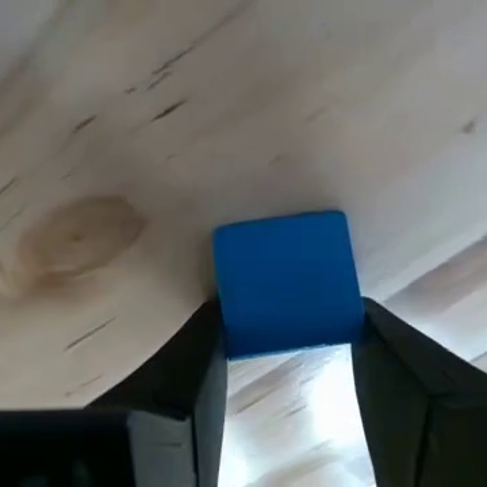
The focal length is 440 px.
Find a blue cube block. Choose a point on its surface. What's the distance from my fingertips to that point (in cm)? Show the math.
Where the fingertips would meet: at (285, 319), depth ≈ 10.9 cm
Blue cube block: at (284, 264), depth ≈ 9.5 cm
Forward = object depth - fingertip depth = 9.5 - 10.9 = -1.4 cm
Right of the fingertips ≈ -0.2 cm
Down from the fingertips ≈ -1.4 cm
Straight-line distance = sqrt(forward^2 + right^2 + down^2) = sqrt((-1.4)^2 + (-0.2)^2 + (-1.4)^2) = 2.0 cm
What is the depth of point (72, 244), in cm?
9.2
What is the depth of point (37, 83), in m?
0.073
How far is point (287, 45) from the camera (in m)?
0.076
